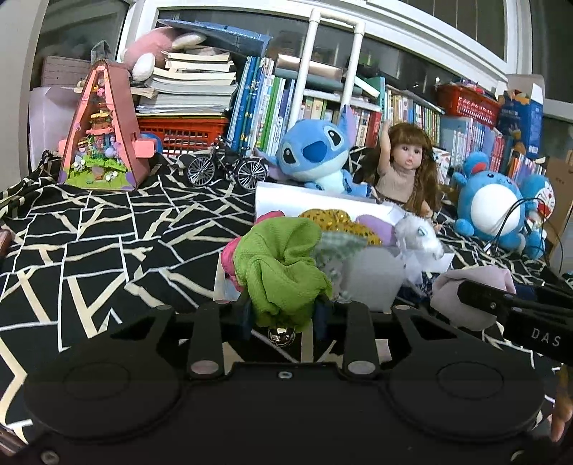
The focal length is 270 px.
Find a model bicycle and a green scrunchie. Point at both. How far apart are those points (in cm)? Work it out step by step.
Model bicycle: at (239, 168), depth: about 55.4 cm
Green scrunchie: at (283, 281), depth: about 12.6 cm
Offset in the image plane: about 17.6 cm
Depth offset = 55.4 - 12.6 = 42.8 cm
Total distance = sqrt(offset in the image plane^2 + depth offset^2) = sqrt(17.6^2 + 42.8^2) = 46.3 cm
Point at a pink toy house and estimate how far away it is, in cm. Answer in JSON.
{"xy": [104, 151], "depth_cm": 40.9}
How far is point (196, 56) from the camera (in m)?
0.494
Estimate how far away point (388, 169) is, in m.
0.565
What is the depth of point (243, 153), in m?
0.556
